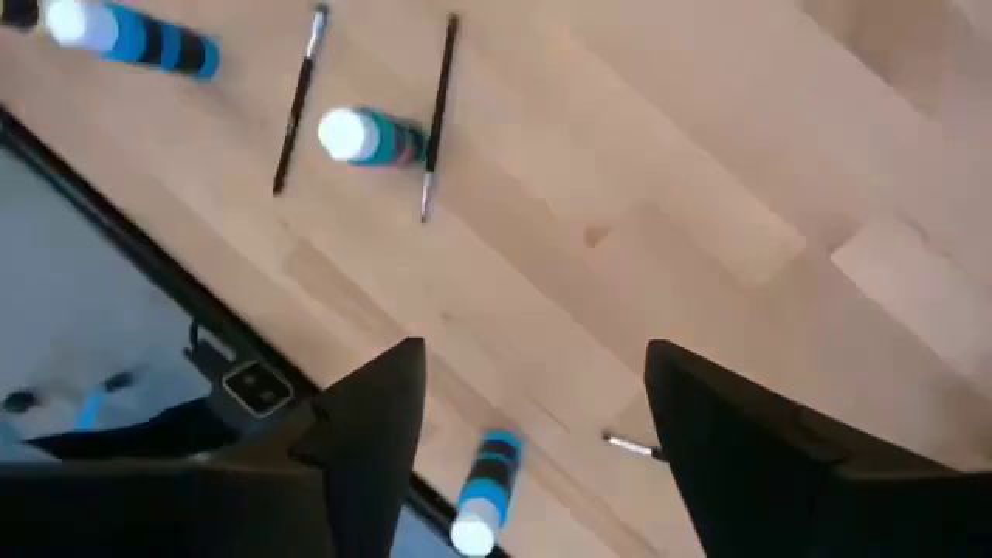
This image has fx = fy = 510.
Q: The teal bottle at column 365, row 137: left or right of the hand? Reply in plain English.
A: With respect to the fingers, the teal bottle at column 365, row 137 is located on the left.
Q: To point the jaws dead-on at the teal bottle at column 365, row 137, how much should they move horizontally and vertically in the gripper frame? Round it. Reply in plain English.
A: In the gripper frame, pointing the fingers straight at the teal bottle at column 365, row 137 calls for a shift of 8 cm left and 3 cm up.
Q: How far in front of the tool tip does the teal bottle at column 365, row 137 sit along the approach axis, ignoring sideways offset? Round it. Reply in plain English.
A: The along-axis distance from the fingertips to the teal bottle at column 365, row 137 works out to 18 cm.
